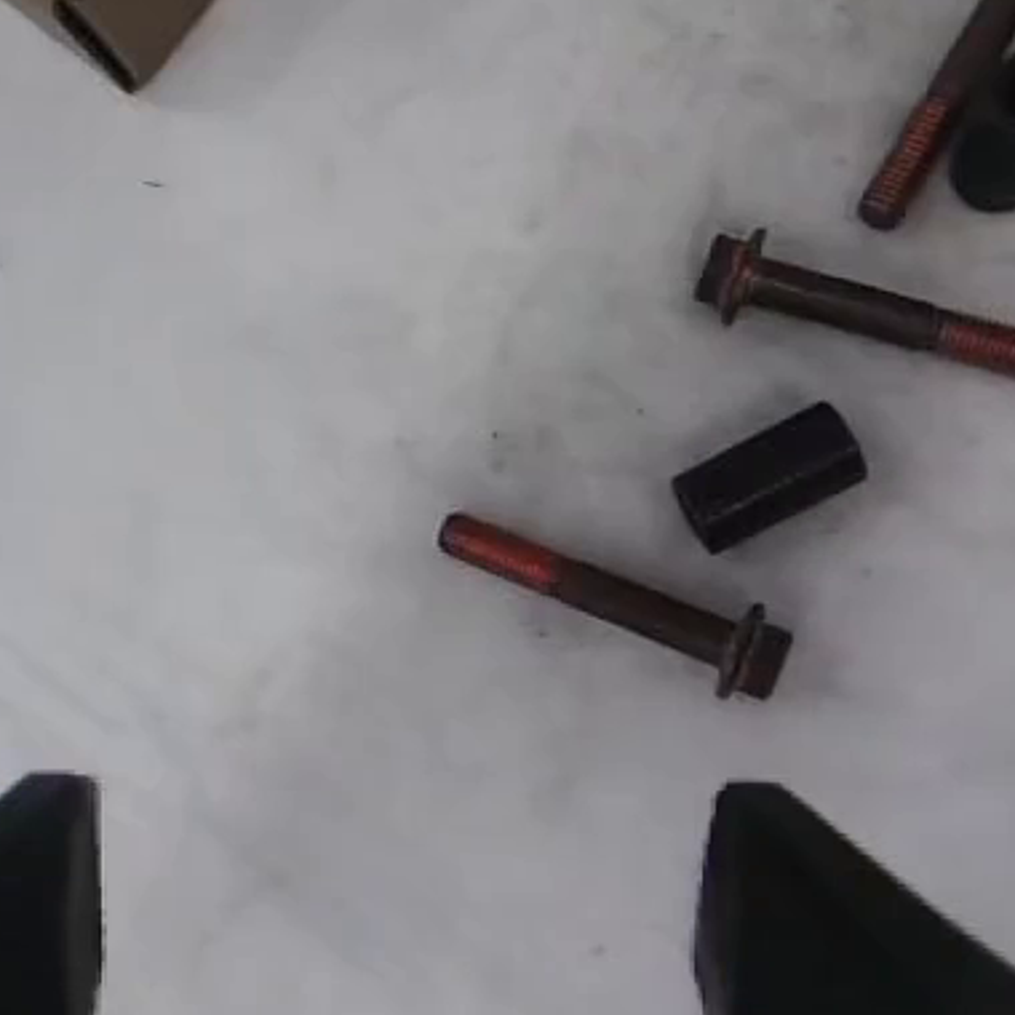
In real life, the sleeve located at x=773, y=476 is about 3.5 cm long.
From the viewpoint of this photo, the bolt located at x=613, y=602 is 26.7 cm away.
To grasp the sleeve located at x=773, y=476, the gripper must open about 1.7 cm.
The sleeve located at x=773, y=476 sits 25.7 cm from the camera.
